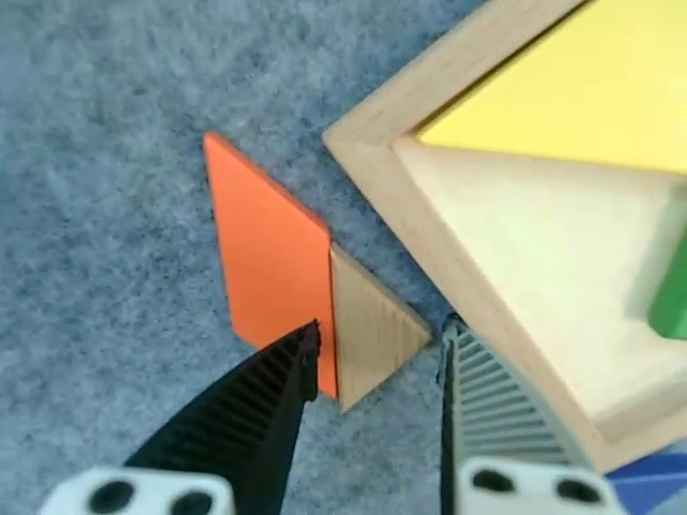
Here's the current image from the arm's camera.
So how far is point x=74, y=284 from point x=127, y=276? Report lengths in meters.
around 0.014m

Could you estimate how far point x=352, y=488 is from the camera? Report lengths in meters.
around 0.151m

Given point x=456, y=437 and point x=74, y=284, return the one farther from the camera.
point x=74, y=284

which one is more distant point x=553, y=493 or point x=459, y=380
point x=459, y=380

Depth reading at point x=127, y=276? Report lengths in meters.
around 0.121m

